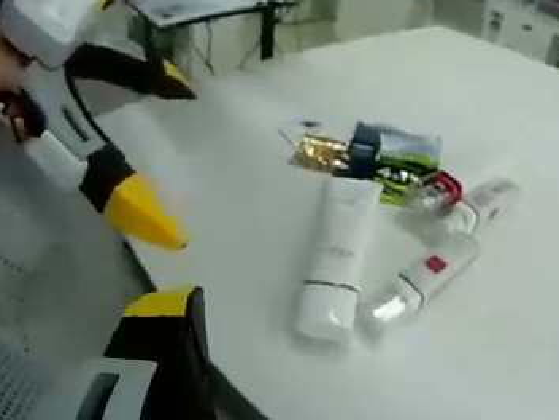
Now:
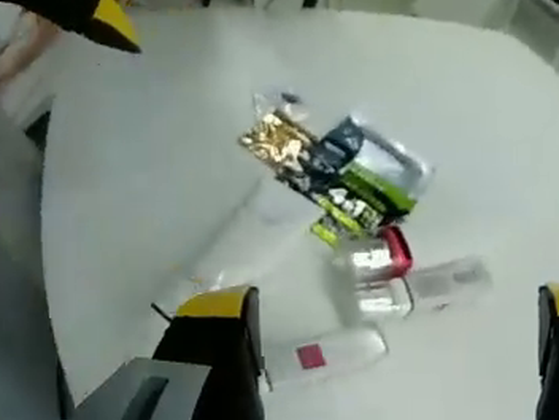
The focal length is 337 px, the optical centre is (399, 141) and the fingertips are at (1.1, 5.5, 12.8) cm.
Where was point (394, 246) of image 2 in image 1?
[448, 183]
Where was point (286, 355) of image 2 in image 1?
[419, 269]
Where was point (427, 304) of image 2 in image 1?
[485, 212]
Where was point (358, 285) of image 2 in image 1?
[436, 216]
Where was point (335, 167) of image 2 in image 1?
[371, 157]
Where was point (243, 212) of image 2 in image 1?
[328, 202]
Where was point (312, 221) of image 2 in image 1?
[379, 192]
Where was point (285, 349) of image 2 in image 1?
[415, 266]
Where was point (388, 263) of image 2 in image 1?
[446, 195]
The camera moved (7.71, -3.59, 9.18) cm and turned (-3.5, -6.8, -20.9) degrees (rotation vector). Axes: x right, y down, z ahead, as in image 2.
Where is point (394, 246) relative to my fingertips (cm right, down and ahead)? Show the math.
Same point in image 1: (448, 183)
Lens distortion: small
Without the rotation = (448, 183) rotated by (3.5, 6.8, 20.9) degrees = (473, 186)
Shift in x = 473 - 394 = 79 px
Pixels from centre = 473 - 399 = 74 px
Depth = (focal length × move right - pixels from centre × move ahead) / shift = (337 × 7.71 - 74 × 9.18) / 79 = (2598.27 - 679.32) / 79 = 1918.95 / 79 = 24.3 cm
Right of the camera ≈ -0.4 cm
Down from the camera ≈ 7.8 cm
Offset = (right, down, depth) - fingertips = (-0.4, 7.8, 24.3) - (1.1, 5.5, 12.8) = (-1.5, 2.3, 11.5) cm
Between the fingers? no
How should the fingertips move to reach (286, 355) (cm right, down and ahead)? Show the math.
Same point in image 1: (419, 269)
Lens distortion: too large to triangulate
Estimated depth ≈ 16.1 cm
Right of the camera ≈ -6.6 cm
Down from the camera ≈ 12.6 cm
Offset = (right, down, depth) - fingertips = (-6.6, 12.6, 16.1) - (1.1, 5.5, 12.8) = (-7.7, 7.1, 3.3) cm
Between the fingers? no
